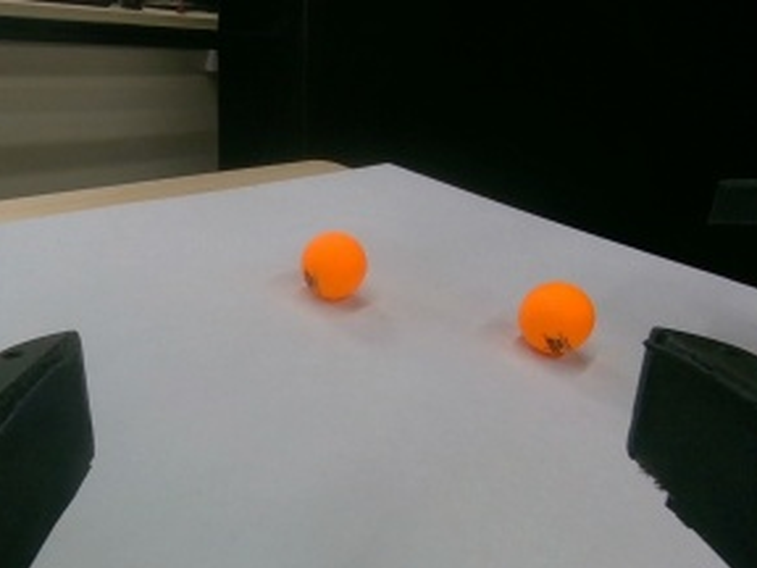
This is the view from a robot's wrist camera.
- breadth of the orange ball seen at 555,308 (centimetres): 3.8
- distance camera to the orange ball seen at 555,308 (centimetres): 30.4
